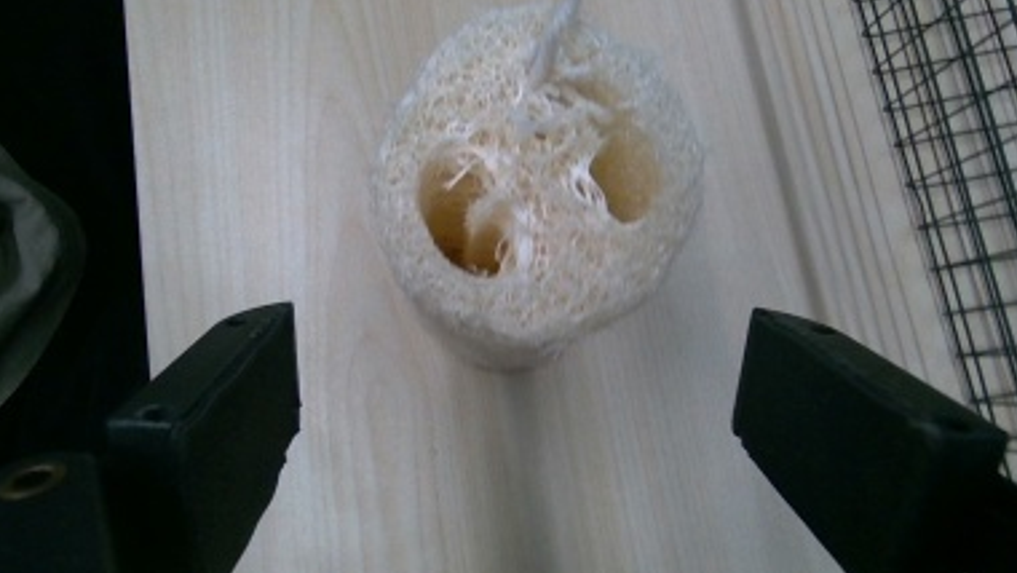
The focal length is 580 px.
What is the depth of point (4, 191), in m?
0.279
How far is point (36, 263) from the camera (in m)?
0.277
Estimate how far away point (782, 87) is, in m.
0.189
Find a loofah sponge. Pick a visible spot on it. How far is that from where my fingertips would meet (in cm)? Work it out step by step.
Where the fingertips would meet: at (505, 325), depth ≈ 11.2 cm
Loofah sponge: at (536, 194), depth ≈ 10.6 cm
Forward = object depth - fingertip depth = 10.6 - 11.2 = -0.6 cm
Right of the fingertips ≈ 0.5 cm
Down from the fingertips ≈ -2.4 cm
Straight-line distance = sqrt(forward^2 + right^2 + down^2) = sqrt((-0.6)^2 + 0.5^2 + (-2.4)^2) = 2.5 cm
